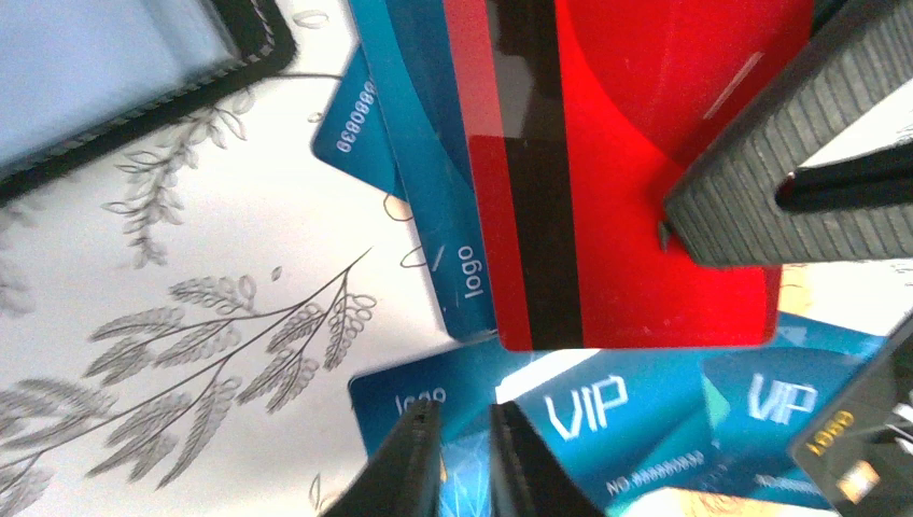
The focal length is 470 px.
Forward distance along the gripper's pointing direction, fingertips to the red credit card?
0.4 in.
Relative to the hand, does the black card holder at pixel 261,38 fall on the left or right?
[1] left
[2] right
1
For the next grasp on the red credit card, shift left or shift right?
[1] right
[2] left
1
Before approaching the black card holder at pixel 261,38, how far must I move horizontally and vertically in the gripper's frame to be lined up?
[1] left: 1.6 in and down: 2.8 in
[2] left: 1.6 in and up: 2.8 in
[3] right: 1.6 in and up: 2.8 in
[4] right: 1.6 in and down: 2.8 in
2
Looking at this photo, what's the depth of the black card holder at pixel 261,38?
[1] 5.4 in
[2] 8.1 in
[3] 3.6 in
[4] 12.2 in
3
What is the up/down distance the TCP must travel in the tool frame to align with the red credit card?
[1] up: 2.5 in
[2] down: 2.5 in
1
